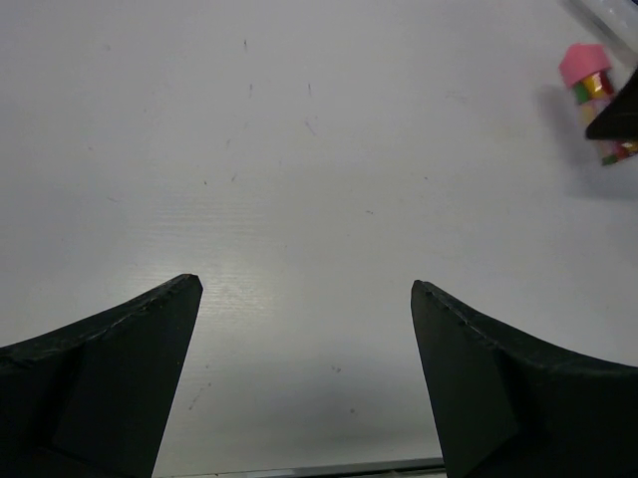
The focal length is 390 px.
<question>What's the range from the camera to the surface at (559, 100)?
A: 131 centimeters
B: 79 centimeters
C: 48 centimeters</question>
<answer>C: 48 centimeters</answer>
<question>Work out whether the surface at (523, 175) or the surface at (267, 259) is the more distant one.
A: the surface at (523, 175)
B: the surface at (267, 259)</question>
<answer>A: the surface at (523, 175)</answer>
<question>How much distance separates the camera from the surface at (419, 104)?
A: 15 centimeters
B: 44 centimeters
C: 26 centimeters
D: 76 centimeters</question>
<answer>B: 44 centimeters</answer>
<question>Determine the distance from the surface at (607, 197) to the surface at (523, 175).
A: 59 centimeters
B: 19 centimeters
C: 33 centimeters
D: 11 centimeters</question>
<answer>D: 11 centimeters</answer>
